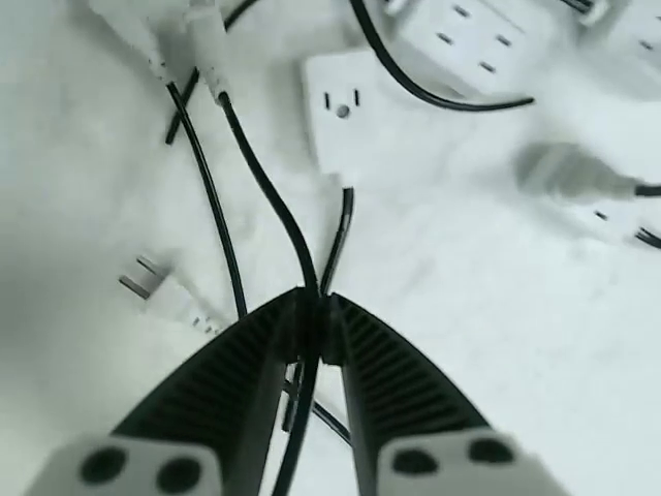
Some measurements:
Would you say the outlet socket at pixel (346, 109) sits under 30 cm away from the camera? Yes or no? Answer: yes
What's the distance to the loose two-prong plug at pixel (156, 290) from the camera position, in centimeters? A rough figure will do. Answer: 22
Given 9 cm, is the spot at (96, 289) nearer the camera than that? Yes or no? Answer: no
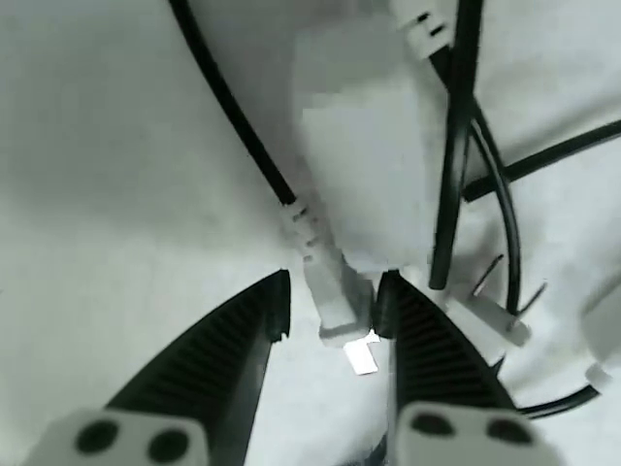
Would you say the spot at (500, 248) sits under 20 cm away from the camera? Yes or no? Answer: yes
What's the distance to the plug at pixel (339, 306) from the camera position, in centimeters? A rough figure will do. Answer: 12
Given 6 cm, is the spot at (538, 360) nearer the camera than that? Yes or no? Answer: no
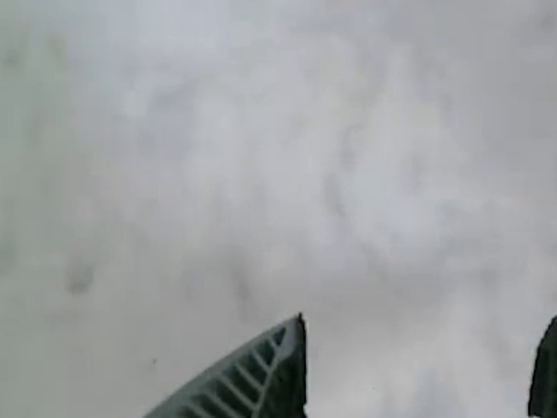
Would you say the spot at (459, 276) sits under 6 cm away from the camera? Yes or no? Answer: no
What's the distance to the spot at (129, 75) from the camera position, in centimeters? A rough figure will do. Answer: 15
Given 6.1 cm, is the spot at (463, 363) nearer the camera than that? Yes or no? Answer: no
